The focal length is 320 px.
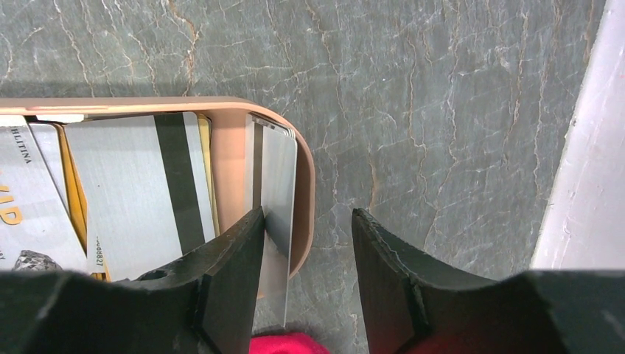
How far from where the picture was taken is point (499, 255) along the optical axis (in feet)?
0.944

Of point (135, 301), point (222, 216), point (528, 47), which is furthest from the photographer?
point (528, 47)

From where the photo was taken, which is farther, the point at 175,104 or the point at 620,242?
the point at 620,242

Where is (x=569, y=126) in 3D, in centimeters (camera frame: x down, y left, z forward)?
(-4.3, -21.5, 26.2)

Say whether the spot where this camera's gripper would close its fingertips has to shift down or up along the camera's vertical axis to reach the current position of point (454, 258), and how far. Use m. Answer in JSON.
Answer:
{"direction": "down", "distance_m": 0.051}

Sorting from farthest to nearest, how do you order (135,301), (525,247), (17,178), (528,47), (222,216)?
(525,247) → (528,47) → (222,216) → (17,178) → (135,301)

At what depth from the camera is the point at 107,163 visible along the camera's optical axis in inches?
5.75

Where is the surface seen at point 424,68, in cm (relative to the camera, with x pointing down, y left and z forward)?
(-7.0, -7.3, 20.3)

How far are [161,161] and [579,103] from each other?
314 millimetres

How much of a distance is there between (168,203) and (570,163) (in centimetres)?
32.4

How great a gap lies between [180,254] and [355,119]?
129mm

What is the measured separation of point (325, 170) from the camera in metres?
0.204

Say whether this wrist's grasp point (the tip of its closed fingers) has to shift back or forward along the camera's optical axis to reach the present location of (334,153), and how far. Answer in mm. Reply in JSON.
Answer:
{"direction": "forward", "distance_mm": 53}

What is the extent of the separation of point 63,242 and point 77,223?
0.037 ft

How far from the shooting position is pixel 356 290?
24.6cm

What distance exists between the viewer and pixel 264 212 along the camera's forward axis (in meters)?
0.164

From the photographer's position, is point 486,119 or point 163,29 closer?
point 163,29

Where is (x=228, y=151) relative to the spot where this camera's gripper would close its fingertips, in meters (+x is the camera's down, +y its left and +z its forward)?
(-0.031, 0.043, 0.023)

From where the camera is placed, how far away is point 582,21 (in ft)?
0.760

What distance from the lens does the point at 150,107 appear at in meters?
0.136

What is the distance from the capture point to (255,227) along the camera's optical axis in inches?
4.72

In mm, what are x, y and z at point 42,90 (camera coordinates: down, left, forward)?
(-40, 123, 145)

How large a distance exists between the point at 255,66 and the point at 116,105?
0.230 feet

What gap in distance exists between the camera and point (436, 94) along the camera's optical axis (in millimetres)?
212

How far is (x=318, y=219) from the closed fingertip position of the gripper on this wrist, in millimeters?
65

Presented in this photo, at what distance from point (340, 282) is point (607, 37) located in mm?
278
